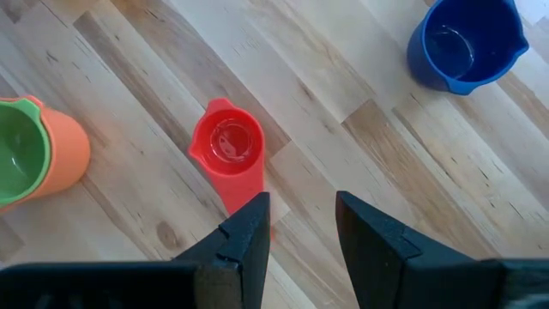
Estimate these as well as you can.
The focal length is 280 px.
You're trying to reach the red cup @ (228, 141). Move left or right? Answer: I'd say left.
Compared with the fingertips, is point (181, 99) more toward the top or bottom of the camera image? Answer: Point (181, 99) is closer to the top edge than the fingertips.
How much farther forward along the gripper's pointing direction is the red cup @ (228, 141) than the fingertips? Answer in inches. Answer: The red cup @ (228, 141) is 6.0 in ahead.
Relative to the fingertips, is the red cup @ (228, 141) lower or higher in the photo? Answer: The red cup @ (228, 141) is higher in the photo.
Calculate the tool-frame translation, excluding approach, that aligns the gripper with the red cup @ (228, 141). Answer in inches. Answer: The gripper should go 2.4 in to the left and 0.9 in down.
